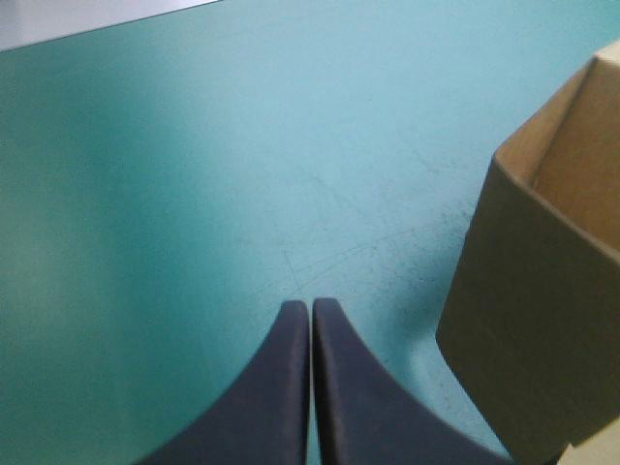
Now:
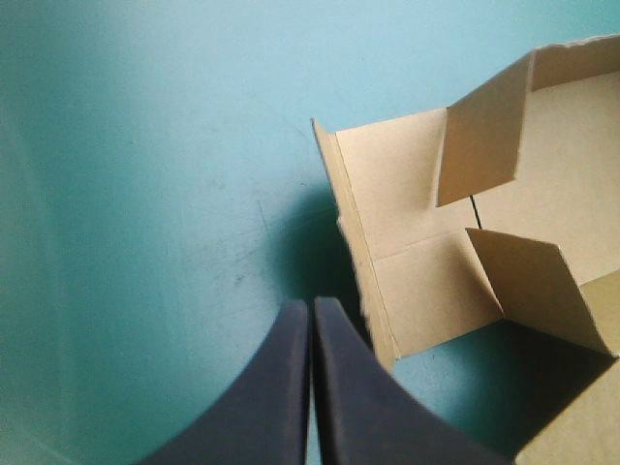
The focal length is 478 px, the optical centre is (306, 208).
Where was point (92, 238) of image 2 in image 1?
[138, 305]
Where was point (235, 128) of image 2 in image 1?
[257, 184]
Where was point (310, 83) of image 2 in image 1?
[323, 130]
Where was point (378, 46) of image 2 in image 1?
[386, 82]
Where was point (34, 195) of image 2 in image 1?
[86, 272]
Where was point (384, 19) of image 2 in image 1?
[389, 56]
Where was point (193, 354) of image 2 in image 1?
hidden
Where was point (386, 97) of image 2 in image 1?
[398, 131]
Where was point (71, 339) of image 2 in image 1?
[127, 401]
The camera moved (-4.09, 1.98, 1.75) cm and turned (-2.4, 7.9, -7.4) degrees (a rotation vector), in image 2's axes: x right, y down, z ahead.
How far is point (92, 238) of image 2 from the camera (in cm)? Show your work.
Match in image 1: (138, 305)
Lens distortion: small
Without the rotation = (138, 305) rotated by (2.4, -7.9, 7.4) degrees = (51, 262)
Shift in x = 51 - 92 = -41 px
Pixels from centre = 51 - 306 = -255 px
Depth = (focal length * move right - pixels from centre * move ahead) / shift = (478 * (-4.09) - (-255) * 1.75) / (-41) = (-1955.02 - (-446.25)) / (-41) = -1508.77 / (-41) = 36.8 cm
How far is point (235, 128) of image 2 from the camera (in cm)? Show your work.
Match in image 1: (257, 184)
Lens distortion: small
Without the rotation = (257, 184) rotated by (2.4, -7.9, 7.4) degrees = (194, 152)
Shift in x = 194 - 235 = -41 px
Pixels from centre = 194 - 306 = -112 px
Depth = (focal length * move right - pixels from centre * move ahead) / shift = (478 * (-4.09) - (-112) * 1.75) / (-41) = (-1955.02 - (-196)) / (-41) = -1759.02 / (-41) = 42.9 cm
